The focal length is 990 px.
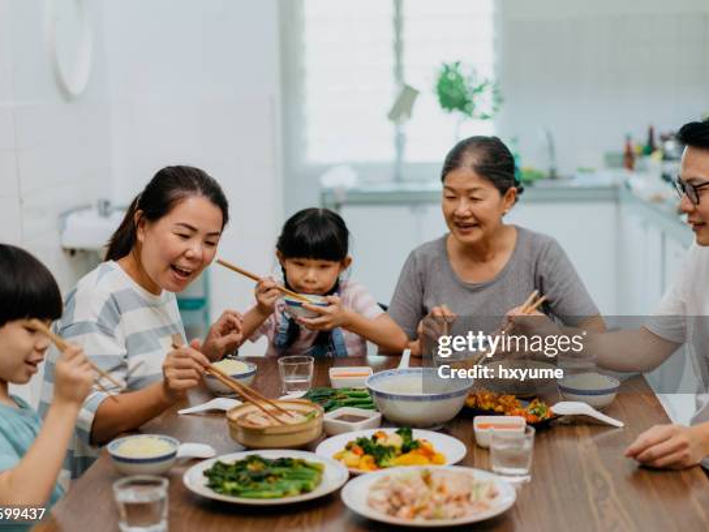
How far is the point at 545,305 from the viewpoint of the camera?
2.76m

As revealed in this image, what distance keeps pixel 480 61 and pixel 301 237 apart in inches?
145

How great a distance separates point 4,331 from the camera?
1.65 m

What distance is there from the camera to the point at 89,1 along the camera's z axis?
4421 mm

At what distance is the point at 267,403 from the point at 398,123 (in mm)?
4144

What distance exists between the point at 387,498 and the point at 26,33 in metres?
2.83

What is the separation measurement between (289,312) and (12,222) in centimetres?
157

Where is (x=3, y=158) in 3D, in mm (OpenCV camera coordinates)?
(-1237, -379, 3493)

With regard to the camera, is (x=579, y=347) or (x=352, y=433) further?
(x=579, y=347)

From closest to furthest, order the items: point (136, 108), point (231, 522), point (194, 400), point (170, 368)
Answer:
point (231, 522) → point (170, 368) → point (194, 400) → point (136, 108)

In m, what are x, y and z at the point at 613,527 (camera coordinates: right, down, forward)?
(0.39, 0.39, 1.48)

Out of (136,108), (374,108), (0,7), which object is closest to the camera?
(0,7)

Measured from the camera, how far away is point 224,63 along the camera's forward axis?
473 cm

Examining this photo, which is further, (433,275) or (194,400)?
(433,275)

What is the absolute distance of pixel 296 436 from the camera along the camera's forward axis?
5.83ft

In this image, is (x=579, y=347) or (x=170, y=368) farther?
(x=579, y=347)

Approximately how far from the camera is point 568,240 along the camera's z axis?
5.54 m

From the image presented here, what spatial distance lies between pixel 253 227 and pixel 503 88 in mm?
2044

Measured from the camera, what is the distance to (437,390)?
6.71ft

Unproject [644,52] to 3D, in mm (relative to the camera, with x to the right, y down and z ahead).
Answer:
(1729, -1271, 5929)

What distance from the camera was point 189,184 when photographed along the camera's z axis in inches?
85.1

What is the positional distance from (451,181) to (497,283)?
0.99ft

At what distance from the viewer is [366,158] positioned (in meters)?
6.13
